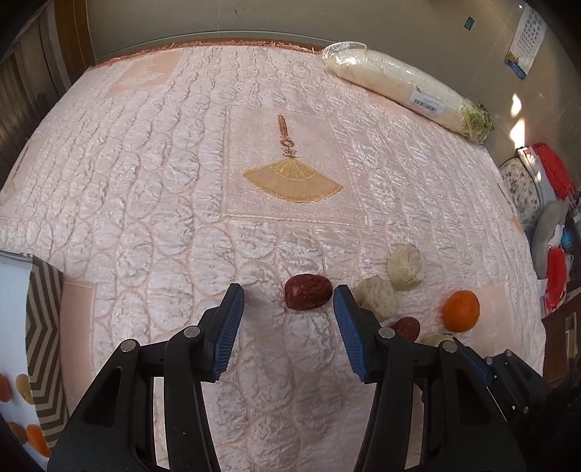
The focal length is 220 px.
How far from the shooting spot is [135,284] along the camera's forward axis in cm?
11.4

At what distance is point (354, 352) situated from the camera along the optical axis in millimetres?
75

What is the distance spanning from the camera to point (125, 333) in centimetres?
10.0

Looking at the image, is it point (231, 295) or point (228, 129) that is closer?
point (231, 295)

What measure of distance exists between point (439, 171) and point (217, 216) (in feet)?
0.82

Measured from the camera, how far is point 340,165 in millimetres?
184

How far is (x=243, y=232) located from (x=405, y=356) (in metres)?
0.12

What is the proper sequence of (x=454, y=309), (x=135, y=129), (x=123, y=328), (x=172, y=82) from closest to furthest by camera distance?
(x=123, y=328), (x=454, y=309), (x=135, y=129), (x=172, y=82)

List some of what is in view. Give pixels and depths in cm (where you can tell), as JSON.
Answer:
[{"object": "red date", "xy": [308, 291], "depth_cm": 11.8}, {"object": "patterned box", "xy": [39, 326]}]

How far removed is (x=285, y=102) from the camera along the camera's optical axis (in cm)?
21.2

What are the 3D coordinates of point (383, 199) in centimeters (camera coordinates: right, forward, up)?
(8.2, 17.7, 3.3)

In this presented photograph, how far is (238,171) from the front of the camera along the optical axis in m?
0.16

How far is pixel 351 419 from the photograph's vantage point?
0.334 ft

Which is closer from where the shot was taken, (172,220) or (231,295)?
(231,295)

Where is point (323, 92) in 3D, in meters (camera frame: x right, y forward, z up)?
(0.046, 0.238, 0.184)

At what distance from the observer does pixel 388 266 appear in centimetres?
14.6

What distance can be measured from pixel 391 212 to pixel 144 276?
0.625 feet
